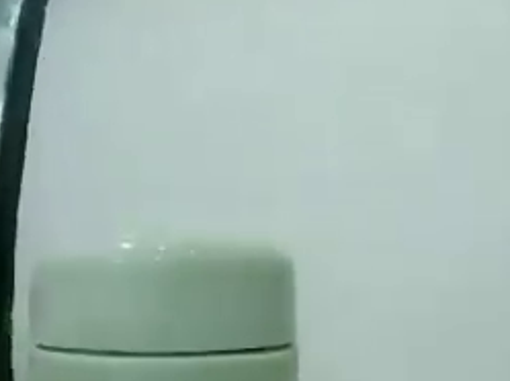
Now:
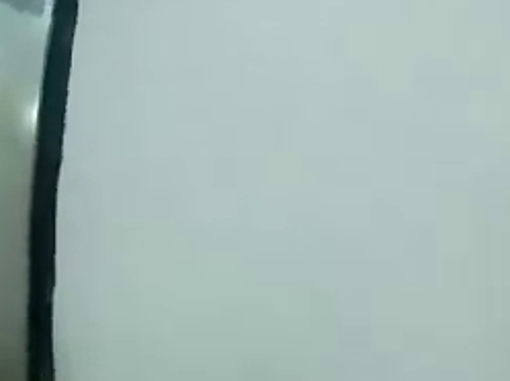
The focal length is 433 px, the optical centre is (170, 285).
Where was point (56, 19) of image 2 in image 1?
[21, 32]
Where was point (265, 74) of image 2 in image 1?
[232, 101]
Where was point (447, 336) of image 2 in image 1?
[407, 370]
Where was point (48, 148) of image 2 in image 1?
[9, 165]
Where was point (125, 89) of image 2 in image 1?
[89, 108]
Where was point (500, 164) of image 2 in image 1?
[466, 203]
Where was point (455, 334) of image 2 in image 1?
[415, 368]
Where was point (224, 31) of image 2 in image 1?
[192, 54]
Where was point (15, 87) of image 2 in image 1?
out of view
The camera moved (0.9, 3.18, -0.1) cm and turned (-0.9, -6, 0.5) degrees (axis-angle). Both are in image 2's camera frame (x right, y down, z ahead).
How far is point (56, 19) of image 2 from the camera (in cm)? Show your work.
Same point in image 1: (21, 32)
Lens distortion: too large to triangulate
Estimated depth ≈ 95.0 cm
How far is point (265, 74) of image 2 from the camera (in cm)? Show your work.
Same point in image 1: (232, 101)
Lens distortion: too large to triangulate
Estimated depth ≈ 59.2 cm
